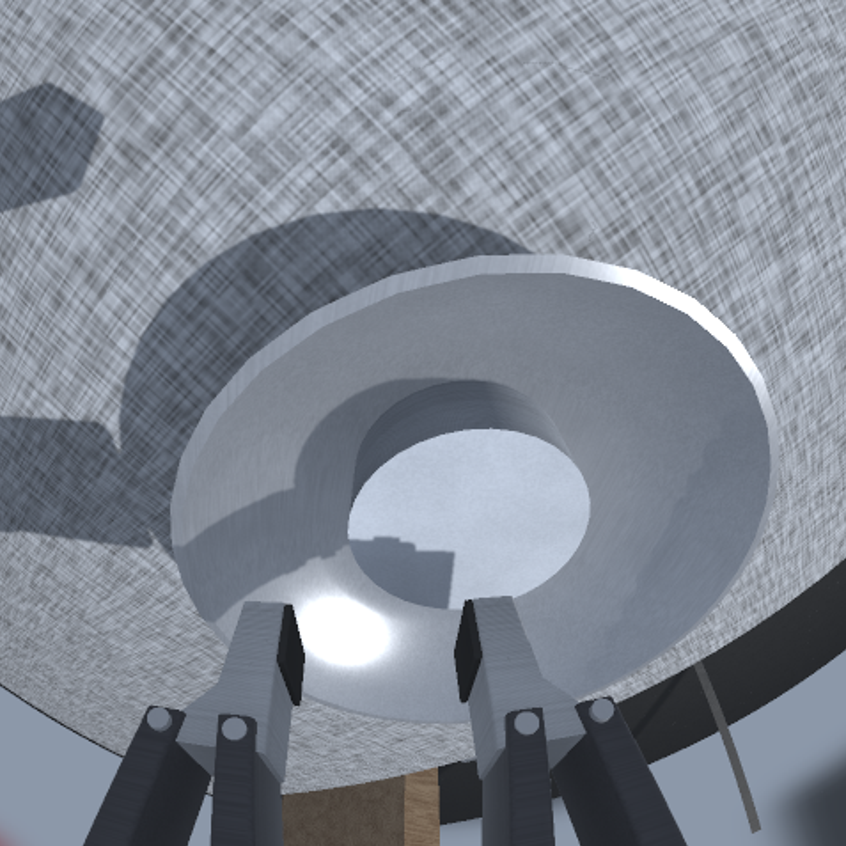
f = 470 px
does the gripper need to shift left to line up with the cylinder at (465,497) no
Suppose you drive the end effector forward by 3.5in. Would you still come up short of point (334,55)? no
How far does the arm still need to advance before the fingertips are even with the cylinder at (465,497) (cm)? Something like 1.5cm.
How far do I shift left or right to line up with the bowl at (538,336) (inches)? Best guess: 1.3in to the right.
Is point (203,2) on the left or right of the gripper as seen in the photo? Left, that's it.
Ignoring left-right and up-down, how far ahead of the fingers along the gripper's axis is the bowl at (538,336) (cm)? 2.9cm.
